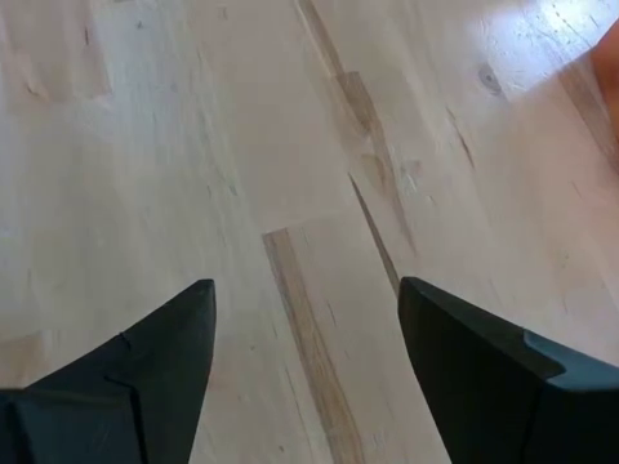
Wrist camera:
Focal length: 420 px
| depth reading for the point at <74, 163> | 6.4 inches |
| measured depth of the point at <570, 248> | 7.3 inches |
| farther item, the point at <125, 316> vs the point at <537, 143> | the point at <537, 143> |
| depth reading for the point at <617, 188> | 7.8 inches |
| the point at <236, 416> depth (from camera) | 5.7 inches |
| estimated depth of the point at <16, 166> | 6.2 inches |
| the point at <74, 163> to the point at <16, 166> dist | 0.9 inches |
| the point at <570, 248> to the point at <537, 143> straight line | 2.0 inches |
